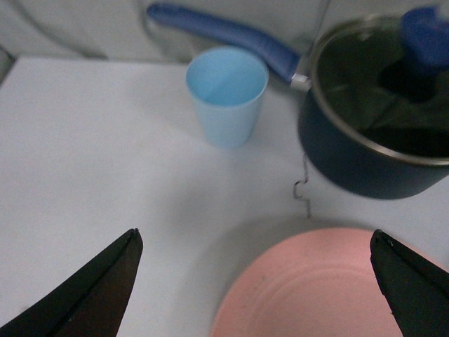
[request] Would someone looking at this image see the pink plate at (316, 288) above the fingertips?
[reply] no
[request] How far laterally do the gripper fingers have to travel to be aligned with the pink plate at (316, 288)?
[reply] 7.1 cm right
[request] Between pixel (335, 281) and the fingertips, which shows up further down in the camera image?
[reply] pixel (335, 281)
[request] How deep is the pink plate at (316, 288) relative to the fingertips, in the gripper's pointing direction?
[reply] 8.3 cm
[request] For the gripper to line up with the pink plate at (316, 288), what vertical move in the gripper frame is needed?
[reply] 14.0 cm down
